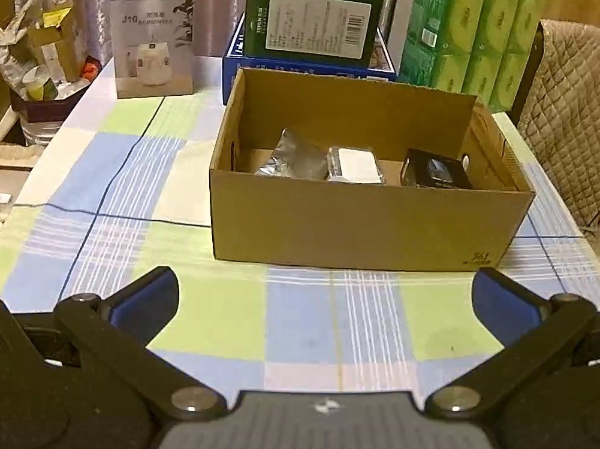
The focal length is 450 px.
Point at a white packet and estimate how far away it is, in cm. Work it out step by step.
Pixel: (356, 164)
Opposite edges: (327, 164), (379, 166)
Size in pixels = sqrt((379 - 327)^2 + (166 - 164)^2) = 52 px
Physical size ≈ 7.2 cm
Depth = focal length * physical size / size in pixels = 450 * 7.2 / 52 = 62.3 cm
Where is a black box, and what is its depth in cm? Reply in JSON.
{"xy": [437, 170], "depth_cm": 56.2}
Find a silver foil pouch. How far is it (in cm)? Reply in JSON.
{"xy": [294, 155], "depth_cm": 55.5}
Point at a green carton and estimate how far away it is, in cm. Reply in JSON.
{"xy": [311, 8], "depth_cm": 63.2}
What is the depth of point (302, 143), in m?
0.588
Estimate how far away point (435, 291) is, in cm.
47.9
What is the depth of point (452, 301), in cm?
46.8
